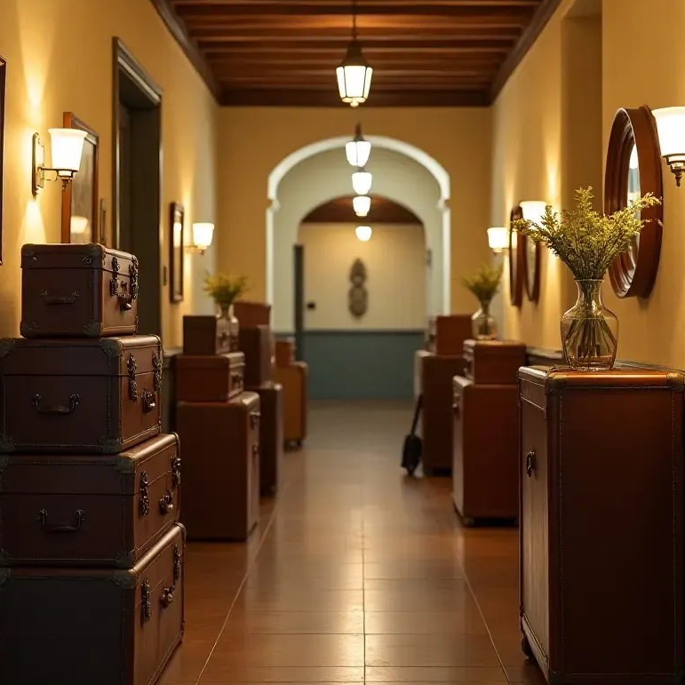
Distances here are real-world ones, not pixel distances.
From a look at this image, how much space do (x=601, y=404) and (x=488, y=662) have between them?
119 centimetres

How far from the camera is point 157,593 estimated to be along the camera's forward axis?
14.2 ft

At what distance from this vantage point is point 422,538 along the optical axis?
7163 millimetres

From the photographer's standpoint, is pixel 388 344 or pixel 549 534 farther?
pixel 388 344

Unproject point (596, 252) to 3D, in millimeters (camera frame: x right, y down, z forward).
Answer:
(927, -327, 4349)

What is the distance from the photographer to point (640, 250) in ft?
16.2

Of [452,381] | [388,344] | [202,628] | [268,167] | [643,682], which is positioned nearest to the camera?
[643,682]

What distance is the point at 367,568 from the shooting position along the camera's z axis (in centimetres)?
630

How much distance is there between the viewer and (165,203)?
8.46m

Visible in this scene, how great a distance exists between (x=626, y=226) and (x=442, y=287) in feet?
41.2

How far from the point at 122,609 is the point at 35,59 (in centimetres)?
234

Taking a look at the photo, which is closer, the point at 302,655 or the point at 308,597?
the point at 302,655

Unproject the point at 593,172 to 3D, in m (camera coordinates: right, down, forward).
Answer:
(1.61, -1.09, 7.66)

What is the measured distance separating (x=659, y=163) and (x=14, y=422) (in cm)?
268

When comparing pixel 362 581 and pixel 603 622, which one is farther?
pixel 362 581

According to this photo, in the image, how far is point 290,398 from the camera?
40.7 ft

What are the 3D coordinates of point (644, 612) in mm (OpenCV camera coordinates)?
(1015, 907, 4009)

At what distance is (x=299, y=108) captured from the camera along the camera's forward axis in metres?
12.4

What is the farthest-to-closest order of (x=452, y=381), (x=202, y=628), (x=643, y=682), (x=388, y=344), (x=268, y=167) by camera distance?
1. (x=388, y=344)
2. (x=268, y=167)
3. (x=452, y=381)
4. (x=202, y=628)
5. (x=643, y=682)

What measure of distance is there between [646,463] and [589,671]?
2.37 feet

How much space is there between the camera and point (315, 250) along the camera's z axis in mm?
20924

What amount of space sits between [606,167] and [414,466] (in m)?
5.02

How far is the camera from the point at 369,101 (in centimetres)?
1233
